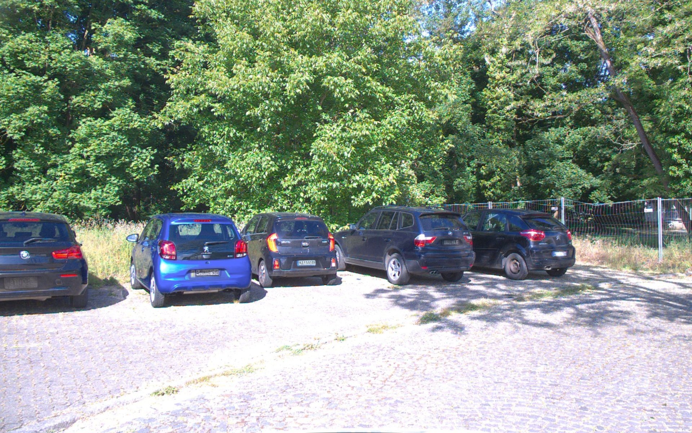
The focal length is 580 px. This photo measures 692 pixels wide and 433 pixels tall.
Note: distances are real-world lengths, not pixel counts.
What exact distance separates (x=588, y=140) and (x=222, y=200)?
24.6 m

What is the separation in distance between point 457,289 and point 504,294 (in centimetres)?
101

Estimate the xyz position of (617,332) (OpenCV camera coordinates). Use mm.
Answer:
(3577, 1529, 7818)

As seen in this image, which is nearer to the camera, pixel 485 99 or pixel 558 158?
pixel 558 158

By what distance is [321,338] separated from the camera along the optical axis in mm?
7227

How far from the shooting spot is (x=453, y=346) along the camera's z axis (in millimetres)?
6930

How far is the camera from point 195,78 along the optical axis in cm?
2024

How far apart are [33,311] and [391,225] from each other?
7.46m

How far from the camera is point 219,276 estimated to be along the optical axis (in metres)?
9.42

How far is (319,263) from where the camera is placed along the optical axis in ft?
39.5

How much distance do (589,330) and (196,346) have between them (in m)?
5.18

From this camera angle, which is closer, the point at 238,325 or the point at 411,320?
the point at 238,325

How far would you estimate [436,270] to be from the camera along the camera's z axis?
12.4 meters

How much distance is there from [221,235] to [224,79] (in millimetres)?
10352

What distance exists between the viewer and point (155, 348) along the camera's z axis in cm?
675

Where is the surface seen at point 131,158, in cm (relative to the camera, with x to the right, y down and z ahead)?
(-785, -184, 2078)

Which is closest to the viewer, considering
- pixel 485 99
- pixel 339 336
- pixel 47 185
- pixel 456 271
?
pixel 339 336

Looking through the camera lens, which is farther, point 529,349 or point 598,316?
point 598,316

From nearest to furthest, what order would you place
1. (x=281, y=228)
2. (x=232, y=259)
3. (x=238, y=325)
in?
1. (x=238, y=325)
2. (x=232, y=259)
3. (x=281, y=228)

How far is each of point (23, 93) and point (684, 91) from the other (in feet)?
68.0

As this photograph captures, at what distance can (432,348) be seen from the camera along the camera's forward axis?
6.85 metres

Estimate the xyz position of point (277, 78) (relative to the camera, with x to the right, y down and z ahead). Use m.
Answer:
(-2.28, -3.93, 17.85)

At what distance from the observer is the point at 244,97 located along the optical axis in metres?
18.8
